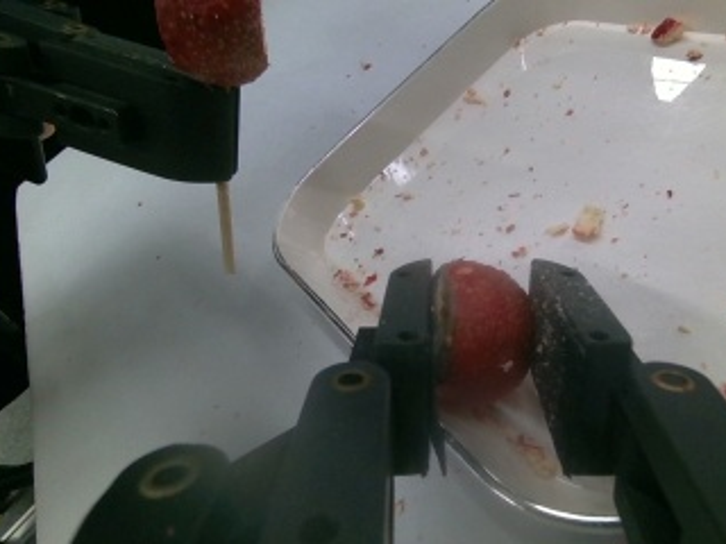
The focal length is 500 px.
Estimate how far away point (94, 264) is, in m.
0.253
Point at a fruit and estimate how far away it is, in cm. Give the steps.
Position in the image: (212, 28)
Edges: (164, 43), (264, 43)
Size in pixels = 264 − 164 = 100 px
True size ≈ 1.8 cm
Distance from the camera = focal length × true size ÷ size in pixels = 500 × 1.8 ÷ 100 = 9.0 cm
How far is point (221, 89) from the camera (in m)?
0.102
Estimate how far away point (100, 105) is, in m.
0.100
